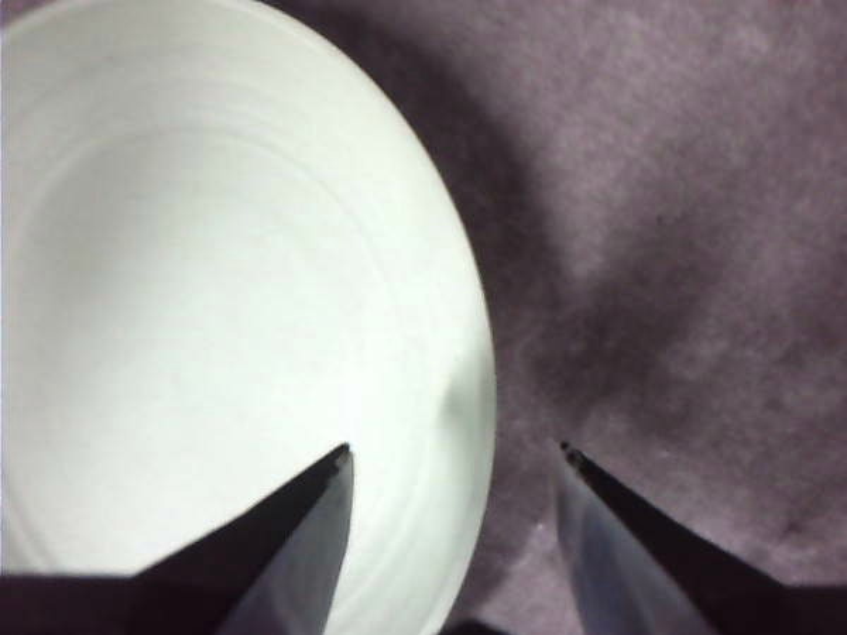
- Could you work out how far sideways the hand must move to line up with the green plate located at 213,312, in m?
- 0.070 m to the left
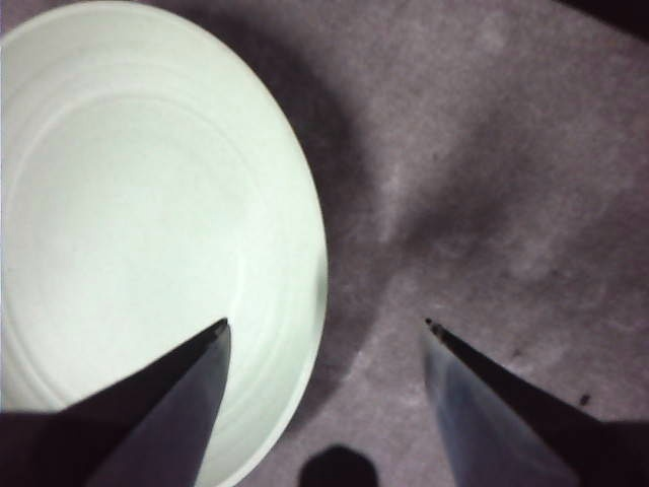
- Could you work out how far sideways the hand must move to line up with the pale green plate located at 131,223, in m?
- 0.088 m to the left
